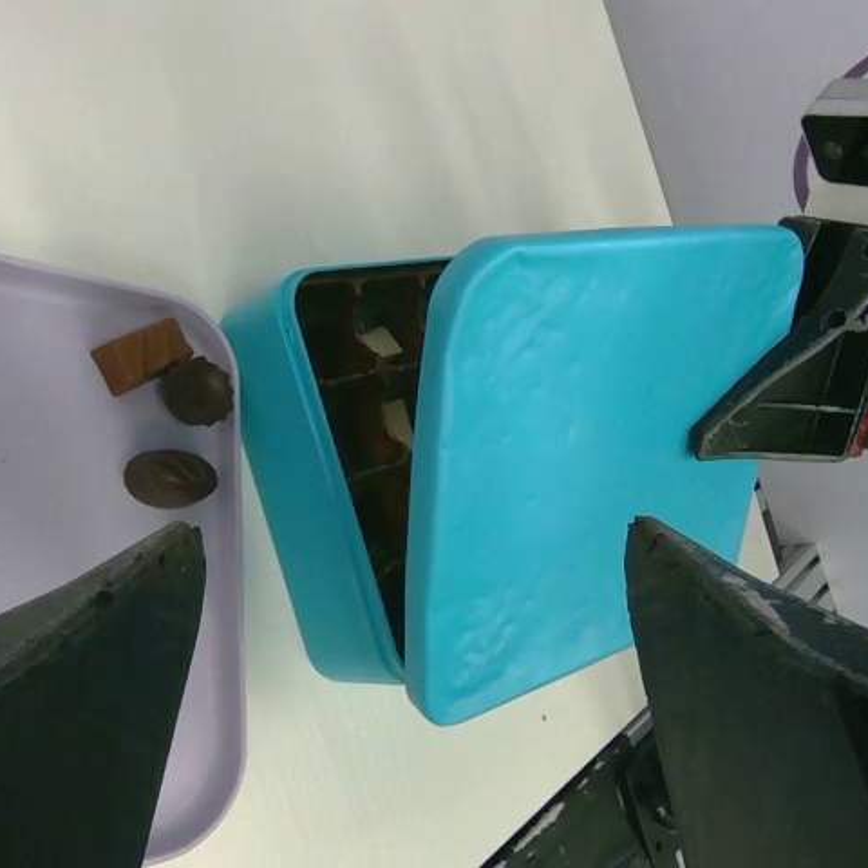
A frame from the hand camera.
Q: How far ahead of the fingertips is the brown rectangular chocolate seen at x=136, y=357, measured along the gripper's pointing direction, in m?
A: about 0.142m
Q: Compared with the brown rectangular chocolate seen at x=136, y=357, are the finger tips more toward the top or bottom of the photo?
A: bottom
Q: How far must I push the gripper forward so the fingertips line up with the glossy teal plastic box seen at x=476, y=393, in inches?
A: about 3.3in
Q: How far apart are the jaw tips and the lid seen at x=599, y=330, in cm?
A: about 14.0cm
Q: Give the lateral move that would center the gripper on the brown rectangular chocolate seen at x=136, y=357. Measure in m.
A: left 0.111m
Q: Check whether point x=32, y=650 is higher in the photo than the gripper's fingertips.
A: no
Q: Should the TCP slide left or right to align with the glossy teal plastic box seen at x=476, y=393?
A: right
